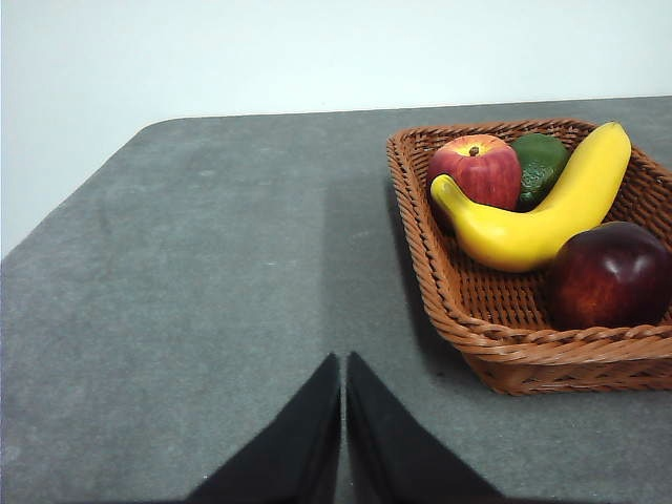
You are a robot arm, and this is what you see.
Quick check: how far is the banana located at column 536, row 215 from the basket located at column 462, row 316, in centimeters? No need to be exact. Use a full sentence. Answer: The direct distance between the banana located at column 536, row 215 and the basket located at column 462, row 316 works out to 13 cm.
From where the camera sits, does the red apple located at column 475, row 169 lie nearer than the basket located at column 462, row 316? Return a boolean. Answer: False
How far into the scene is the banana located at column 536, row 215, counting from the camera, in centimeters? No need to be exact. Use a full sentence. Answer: The range from the camera to the banana located at column 536, row 215 is 31 cm.
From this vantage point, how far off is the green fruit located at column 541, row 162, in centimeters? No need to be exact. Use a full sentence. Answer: The green fruit located at column 541, row 162 sits 37 cm from the camera.
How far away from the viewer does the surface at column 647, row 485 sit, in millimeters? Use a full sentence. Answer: In this image, the depth of the surface at column 647, row 485 is roughly 211 mm.
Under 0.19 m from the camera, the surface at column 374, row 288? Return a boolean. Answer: False
